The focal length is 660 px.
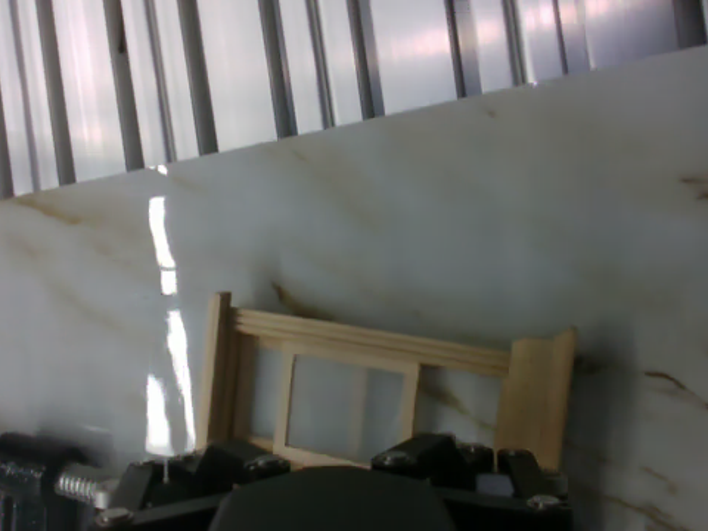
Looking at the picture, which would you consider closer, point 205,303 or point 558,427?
point 558,427

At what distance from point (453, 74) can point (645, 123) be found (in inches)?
2.88

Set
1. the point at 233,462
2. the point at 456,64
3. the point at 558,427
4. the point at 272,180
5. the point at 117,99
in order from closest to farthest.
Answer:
the point at 233,462
the point at 558,427
the point at 456,64
the point at 272,180
the point at 117,99

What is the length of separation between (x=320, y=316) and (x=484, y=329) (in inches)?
2.72

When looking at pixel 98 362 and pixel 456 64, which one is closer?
pixel 456 64

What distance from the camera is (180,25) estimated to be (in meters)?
0.30

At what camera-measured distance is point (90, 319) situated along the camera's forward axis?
12.71 inches

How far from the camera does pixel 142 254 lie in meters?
0.31

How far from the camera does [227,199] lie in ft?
0.97

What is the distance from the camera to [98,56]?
0.32 m

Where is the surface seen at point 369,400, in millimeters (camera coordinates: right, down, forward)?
(6, 56, 276)

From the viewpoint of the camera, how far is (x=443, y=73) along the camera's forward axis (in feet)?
0.87

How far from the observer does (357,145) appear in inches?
10.87

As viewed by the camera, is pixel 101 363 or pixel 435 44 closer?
pixel 435 44

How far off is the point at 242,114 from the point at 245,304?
8.5 centimetres

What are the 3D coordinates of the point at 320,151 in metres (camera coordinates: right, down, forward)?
(-0.014, -0.048, 0.281)

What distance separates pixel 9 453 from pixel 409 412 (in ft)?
0.63

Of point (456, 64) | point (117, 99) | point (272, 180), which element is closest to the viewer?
point (456, 64)

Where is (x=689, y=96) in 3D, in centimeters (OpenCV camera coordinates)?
(11.7, -5.9, 23.6)

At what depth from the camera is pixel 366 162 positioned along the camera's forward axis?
275 mm

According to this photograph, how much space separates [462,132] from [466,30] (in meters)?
0.04

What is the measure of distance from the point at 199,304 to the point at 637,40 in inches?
8.19

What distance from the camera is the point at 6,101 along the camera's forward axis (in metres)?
0.34
